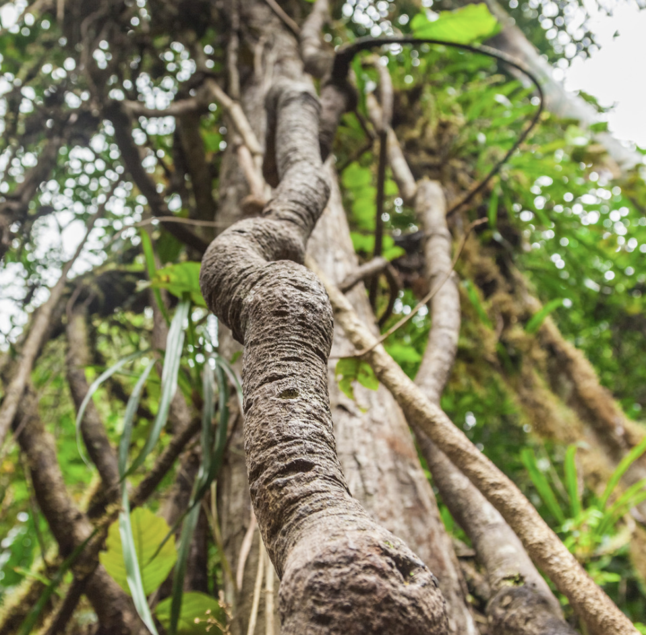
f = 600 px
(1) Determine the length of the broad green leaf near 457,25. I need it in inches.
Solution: 8.9 inches
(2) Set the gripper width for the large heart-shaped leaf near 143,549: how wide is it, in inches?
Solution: 4.1 inches
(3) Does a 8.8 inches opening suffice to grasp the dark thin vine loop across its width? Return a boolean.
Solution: false
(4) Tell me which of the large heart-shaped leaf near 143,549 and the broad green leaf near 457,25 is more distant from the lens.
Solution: the broad green leaf
